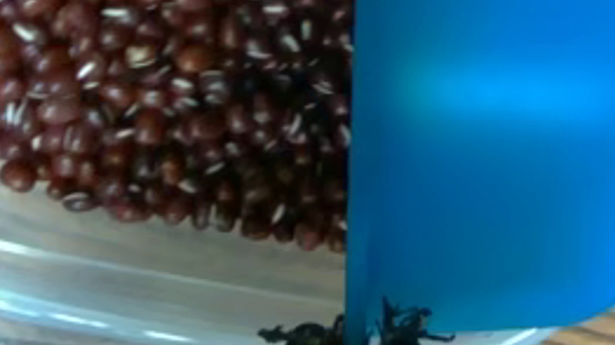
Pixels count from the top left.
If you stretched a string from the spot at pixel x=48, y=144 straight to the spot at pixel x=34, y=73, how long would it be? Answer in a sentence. The distance of the spot at pixel x=48, y=144 from the spot at pixel x=34, y=73 is about 1.5 centimetres.
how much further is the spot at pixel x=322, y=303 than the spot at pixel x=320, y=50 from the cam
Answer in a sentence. The spot at pixel x=322, y=303 sits deeper in the scene than the spot at pixel x=320, y=50, by 7.1 centimetres.
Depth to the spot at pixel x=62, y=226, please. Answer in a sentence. From where the picture was taken, the spot at pixel x=62, y=226 is about 21.7 centimetres away.
